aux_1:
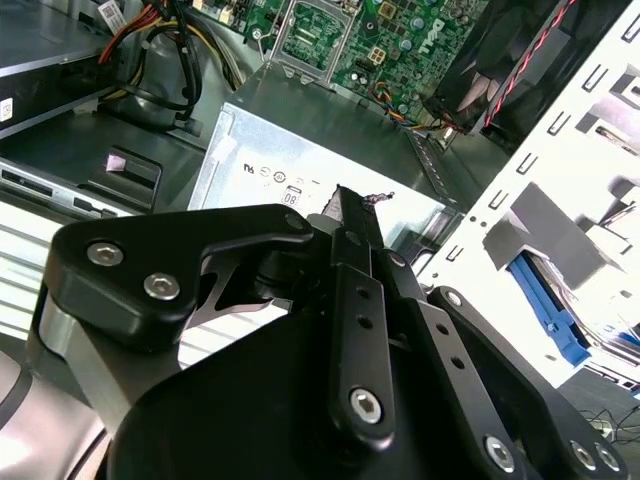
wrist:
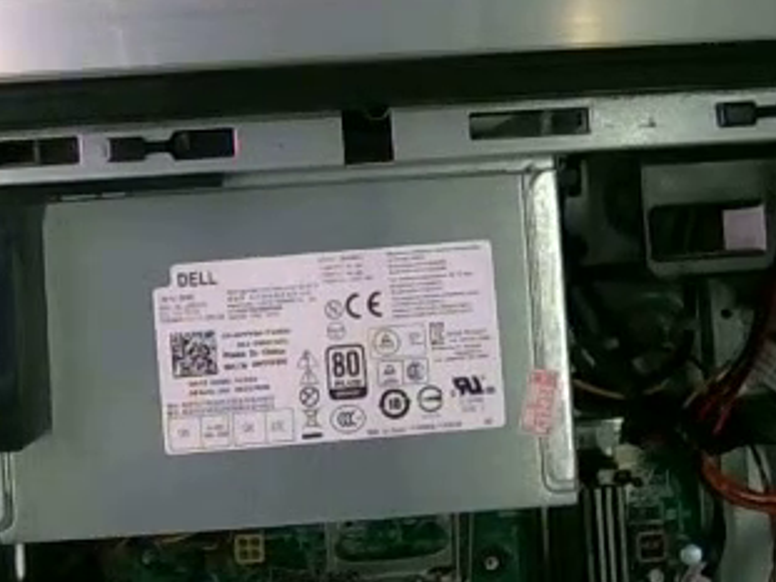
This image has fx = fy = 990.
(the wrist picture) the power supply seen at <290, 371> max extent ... 11.6 cm.
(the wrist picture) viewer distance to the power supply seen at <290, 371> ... 22.2 cm.
